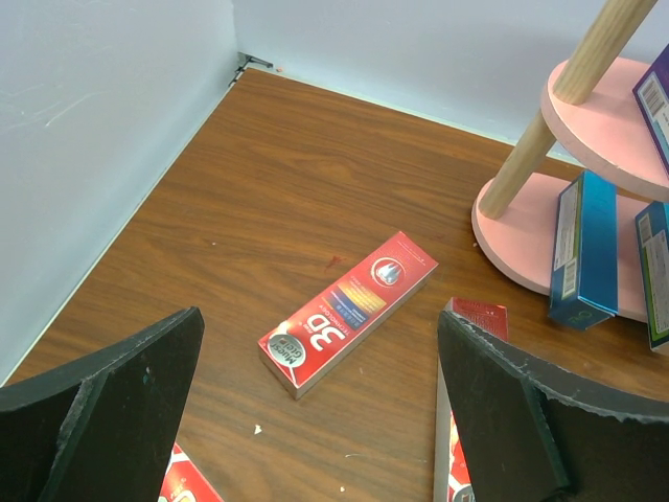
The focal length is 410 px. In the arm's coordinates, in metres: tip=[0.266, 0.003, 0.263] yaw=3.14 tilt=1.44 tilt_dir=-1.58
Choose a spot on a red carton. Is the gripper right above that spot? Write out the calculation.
Red carton: at (315, 339)
Where the gripper would land: (300, 442)
Gap right in the image ≈ 0.009 m
Gap up in the image ≈ 0.080 m
Image right, in the arm's axes = (cos(yaw), sin(yaw)) = (cos(3.14), sin(3.14)) = (-1.000, 0.002)
Image up, in the arm's axes = (-sin(yaw), cos(yaw)) = (-0.002, -1.000)
Move = gap right · image right + gap up · image up = 0.009 · (-1.000, 0.002) + 0.080 · (-0.002, -1.000) = (-0.009, -0.080) m
New position = tip + move = (0.266, 0.003) + (-0.009, -0.080) = (0.257, -0.077) m
Distance to move = √((-0.009)² + (-0.080)²) = 0.081 m
Lined up (within 0.02 m)? 0.081 ≥ 0.02, so no
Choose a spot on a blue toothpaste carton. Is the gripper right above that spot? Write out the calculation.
Blue toothpaste carton: at (583, 277)
Where the gripper would land: (300, 442)
Gap right in the image ≈ 0.267 m
Gap up in the image ≈ 0.139 m
Image right, in the arm's axes = (cos(yaw), sin(yaw)) = (cos(3.14), sin(3.14)) = (-1.000, 0.002)
Image up, in the arm's axes = (-sin(yaw), cos(yaw)) = (-0.002, -1.000)
Move = gap right · image right + gap up · image up = 0.267 · (-1.000, 0.002) + 0.139 · (-0.002, -1.000) = (-0.267, -0.138) m
New position = tip + move = (0.266, 0.003) + (-0.267, -0.138) = (-0.001, -0.135) m
Distance to move = √((-0.267)² + (-0.138)²) = 0.301 m
Lined up (within 0.02 m)? 0.301 ≥ 0.02, so no
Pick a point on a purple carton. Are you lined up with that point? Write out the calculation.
Purple carton: at (651, 91)
Where the gripper would land: (300, 442)
Gap right in the image ≈ 0.282 m
Gap up in the image ≈ 0.245 m
Image right, in the arm's axes = (cos(yaw), sin(yaw)) = (cos(3.14), sin(3.14)) = (-1.000, 0.002)
Image up, in the arm's axes = (-sin(yaw), cos(yaw)) = (-0.002, -1.000)
Move = gap right · image right + gap up · image up = 0.282 · (-1.000, 0.002) + 0.245 · (-0.002, -1.000) = (-0.282, -0.244) m
New position = tip + move = (0.266, 0.003) + (-0.282, -0.244) = (-0.016, -0.241) m
Distance to move = √((-0.282)² + (-0.244)²) = 0.373 m
Lined up (within 0.02 m)? 0.373 ≥ 0.02, so no
